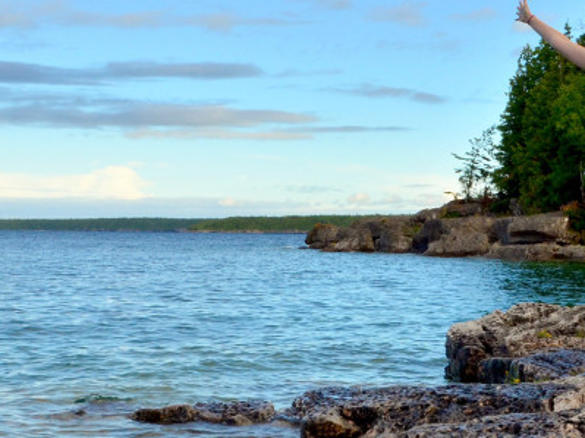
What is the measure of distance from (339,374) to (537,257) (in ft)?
151

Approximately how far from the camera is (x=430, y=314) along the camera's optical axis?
25209 millimetres

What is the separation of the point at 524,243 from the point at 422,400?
177ft

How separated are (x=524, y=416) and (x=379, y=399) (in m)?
2.61

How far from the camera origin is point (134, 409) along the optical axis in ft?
39.1

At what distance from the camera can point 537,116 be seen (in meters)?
77.5

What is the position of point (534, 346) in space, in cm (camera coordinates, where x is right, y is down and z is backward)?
(332, 175, -1310)

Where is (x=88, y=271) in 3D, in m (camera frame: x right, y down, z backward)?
(-11.78, 3.07, -55.43)

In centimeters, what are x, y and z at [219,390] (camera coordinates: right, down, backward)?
(-105, 245, -1363)

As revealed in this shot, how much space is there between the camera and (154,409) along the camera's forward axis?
11177 millimetres

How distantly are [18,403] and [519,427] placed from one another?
779 centimetres

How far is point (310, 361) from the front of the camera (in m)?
16.5

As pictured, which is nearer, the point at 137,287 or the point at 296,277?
the point at 137,287

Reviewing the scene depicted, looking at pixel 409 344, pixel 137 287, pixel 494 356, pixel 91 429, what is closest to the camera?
pixel 91 429

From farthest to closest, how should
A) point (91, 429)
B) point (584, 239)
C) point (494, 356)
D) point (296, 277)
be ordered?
point (584, 239) > point (296, 277) > point (494, 356) > point (91, 429)

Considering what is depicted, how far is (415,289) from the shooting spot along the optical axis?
117ft

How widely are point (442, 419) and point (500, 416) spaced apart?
1513 mm

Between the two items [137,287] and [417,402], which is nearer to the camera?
[417,402]

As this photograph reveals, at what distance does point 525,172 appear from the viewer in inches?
3050

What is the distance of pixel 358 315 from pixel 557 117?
4958 centimetres

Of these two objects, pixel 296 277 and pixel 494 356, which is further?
pixel 296 277

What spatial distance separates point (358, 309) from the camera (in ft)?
88.2

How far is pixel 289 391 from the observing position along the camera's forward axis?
13509 millimetres
